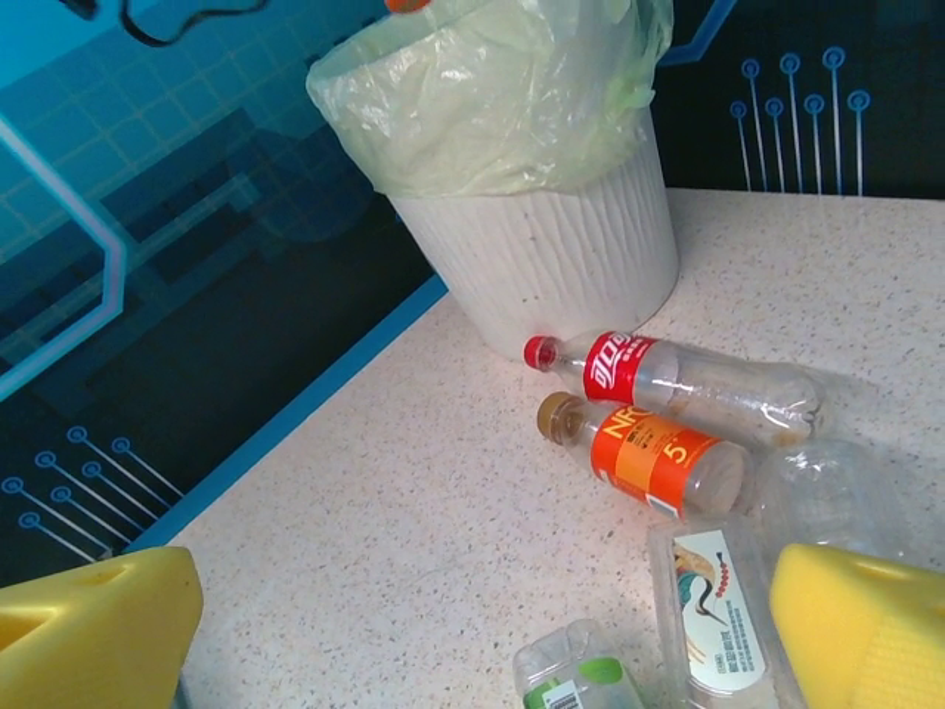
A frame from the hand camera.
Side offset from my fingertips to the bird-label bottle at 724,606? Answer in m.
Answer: 0.117 meters to the right, roughly.
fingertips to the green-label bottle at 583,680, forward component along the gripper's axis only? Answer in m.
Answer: Still 0.113 meters.
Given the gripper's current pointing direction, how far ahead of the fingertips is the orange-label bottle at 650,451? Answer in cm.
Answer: 22.6 centimeters or so.
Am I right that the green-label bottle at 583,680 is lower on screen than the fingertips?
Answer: Yes.
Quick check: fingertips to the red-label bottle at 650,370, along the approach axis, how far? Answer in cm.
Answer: 29.7 centimeters in the pointing direction.
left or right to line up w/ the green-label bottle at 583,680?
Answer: Right, that's it.
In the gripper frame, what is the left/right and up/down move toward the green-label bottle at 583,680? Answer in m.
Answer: The in-plane displacement from the gripper axis to the green-label bottle at 583,680 amounts to 0.051 meters to the right and 0.190 meters down.
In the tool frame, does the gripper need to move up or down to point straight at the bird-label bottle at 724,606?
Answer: For pointing at the bird-label bottle at 724,606, the required vertical shift in gripper coordinates is down.
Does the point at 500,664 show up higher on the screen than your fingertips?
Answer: No.
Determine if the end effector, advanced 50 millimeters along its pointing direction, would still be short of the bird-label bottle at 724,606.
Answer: Yes.
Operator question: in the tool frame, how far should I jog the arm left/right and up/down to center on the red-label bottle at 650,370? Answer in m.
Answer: In gripper coordinates, pointing the fingers straight at the red-label bottle at 650,370 calls for a shift of 0.122 meters to the right and 0.115 meters down.
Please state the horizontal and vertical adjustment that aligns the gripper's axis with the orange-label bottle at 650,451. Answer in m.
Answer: Go 0.106 meters to the right and 0.135 meters down.
